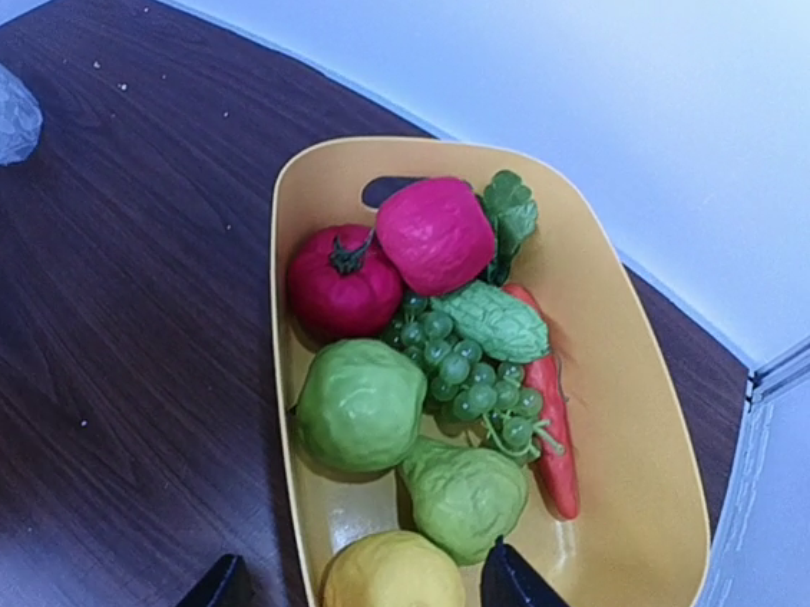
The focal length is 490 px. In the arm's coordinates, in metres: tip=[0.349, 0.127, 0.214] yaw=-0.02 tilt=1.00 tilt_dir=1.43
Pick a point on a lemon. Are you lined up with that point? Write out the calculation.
Lemon: at (394, 596)
Spot straight below the gripper: (309, 585)
Error right in the picture ≈ 0.035 m
Error up in the picture ≈ -0.006 m
Picture right, in the arm's axes = (cos(yaw), sin(yaw)) = (cos(-0.02), sin(-0.02)) = (1.000, -0.020)
Picture up, in the arm's axes = (-sin(yaw), cos(yaw)) = (0.020, 1.000)
Move = error right × picture right + error up × picture up = 0.035 × (1.000, -0.020) + (-0.006) × (0.020, 1.000) = (0.035, -0.007) m
Target = tip + move = (0.349, 0.127) + (0.035, -0.007) = (0.384, 0.120) m
Distance to move = √(0.035² + (-0.007)²) = 0.036 m
Lined up (within 0.02 m)? 0.036 ≥ 0.02, so no
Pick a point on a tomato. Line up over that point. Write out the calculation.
Tomato: at (343, 280)
Spot straight below the gripper: (309, 585)
Error right in the picture ≈ 0.011 m
Error up in the picture ≈ 0.171 m
Picture right, in the arm's axes = (cos(yaw), sin(yaw)) = (cos(-0.02), sin(-0.02)) = (1.000, -0.020)
Picture up, in the arm's axes = (-sin(yaw), cos(yaw)) = (0.020, 1.000)
Move = error right × picture right + error up × picture up = 0.011 × (1.000, -0.020) + 0.171 × (0.020, 1.000) = (0.014, 0.171) m
Target = tip + move = (0.349, 0.127) + (0.014, 0.171) = (0.363, 0.298) m
Distance to move = √(0.014² + 0.171²) = 0.172 m
Lined up to begin with (within 0.02 m)? 0.172 ≥ 0.02, so no
